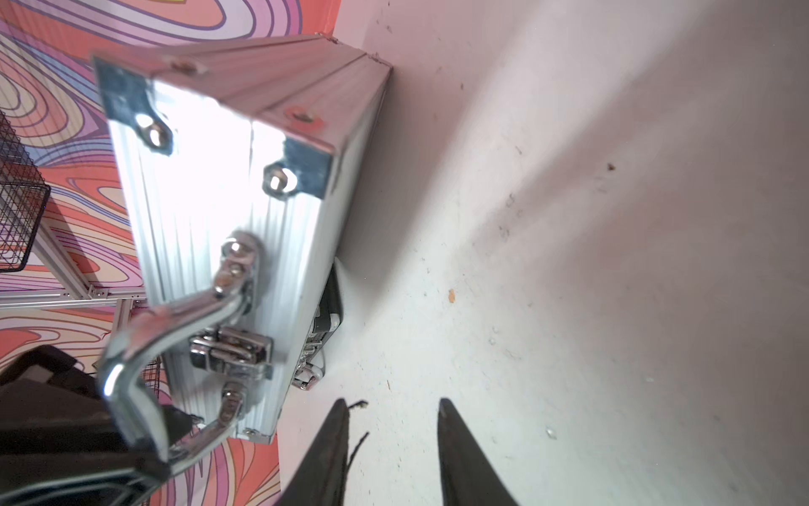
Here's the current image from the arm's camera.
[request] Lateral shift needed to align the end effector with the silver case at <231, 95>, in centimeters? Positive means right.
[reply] -4.9
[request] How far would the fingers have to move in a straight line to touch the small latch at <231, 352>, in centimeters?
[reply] 7.1
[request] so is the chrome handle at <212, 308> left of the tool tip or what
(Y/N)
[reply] Y
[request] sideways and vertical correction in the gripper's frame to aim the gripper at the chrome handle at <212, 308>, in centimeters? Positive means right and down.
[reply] -5.8, -3.3
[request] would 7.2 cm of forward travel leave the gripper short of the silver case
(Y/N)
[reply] N
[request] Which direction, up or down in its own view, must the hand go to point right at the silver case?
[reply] up
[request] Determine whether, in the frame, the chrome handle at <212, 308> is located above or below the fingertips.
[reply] above
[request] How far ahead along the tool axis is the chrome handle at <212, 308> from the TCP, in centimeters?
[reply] 1.0
